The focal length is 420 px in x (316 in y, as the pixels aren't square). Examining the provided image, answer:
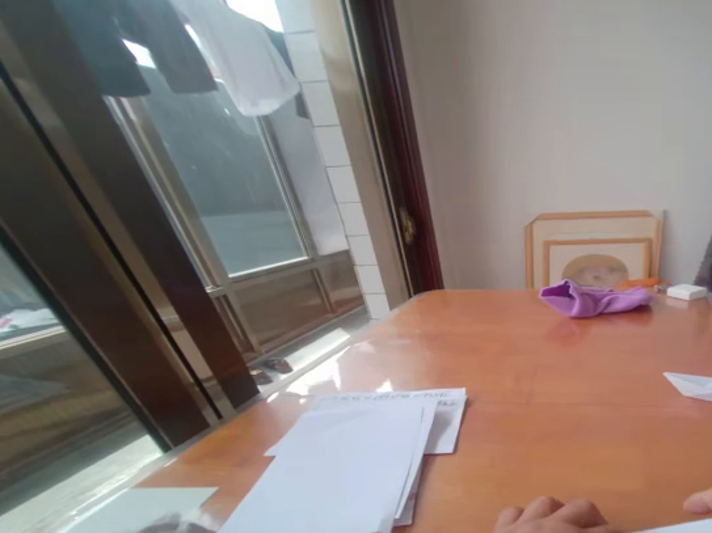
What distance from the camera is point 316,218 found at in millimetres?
3631

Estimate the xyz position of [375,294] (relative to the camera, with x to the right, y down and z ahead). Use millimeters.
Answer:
(62, 129, 1621)

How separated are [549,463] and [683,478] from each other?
0.135 meters

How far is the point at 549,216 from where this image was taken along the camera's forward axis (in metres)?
1.457

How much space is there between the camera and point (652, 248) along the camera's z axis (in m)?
1.306

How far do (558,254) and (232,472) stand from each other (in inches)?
52.45

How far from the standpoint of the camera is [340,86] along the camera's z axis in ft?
4.577

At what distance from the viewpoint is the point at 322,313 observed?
149.33 inches

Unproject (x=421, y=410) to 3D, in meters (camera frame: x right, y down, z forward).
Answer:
(0.067, 0.232, 0.498)

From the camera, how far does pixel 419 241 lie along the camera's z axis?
147.4 cm

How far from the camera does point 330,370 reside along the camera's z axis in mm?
2972

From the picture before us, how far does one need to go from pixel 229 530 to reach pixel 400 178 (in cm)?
127.4

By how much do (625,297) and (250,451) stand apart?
0.789 meters

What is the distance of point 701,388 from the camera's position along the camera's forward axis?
1.315 feet

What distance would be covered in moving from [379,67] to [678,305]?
44.86 inches

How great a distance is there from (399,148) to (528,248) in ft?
1.901

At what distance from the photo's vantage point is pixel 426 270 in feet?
4.977

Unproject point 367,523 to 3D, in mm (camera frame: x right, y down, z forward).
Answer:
(-3, 282, 321)
